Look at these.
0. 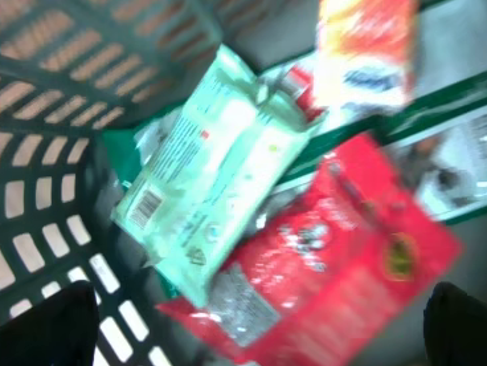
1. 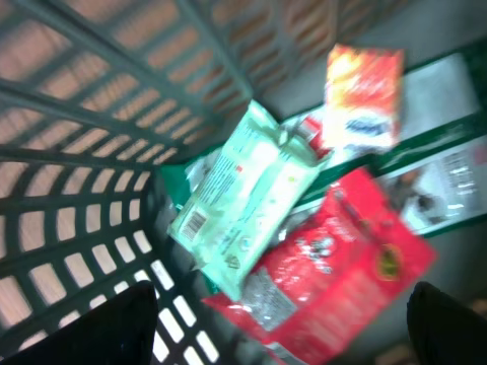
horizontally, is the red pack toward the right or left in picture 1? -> right
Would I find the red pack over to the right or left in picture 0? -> right
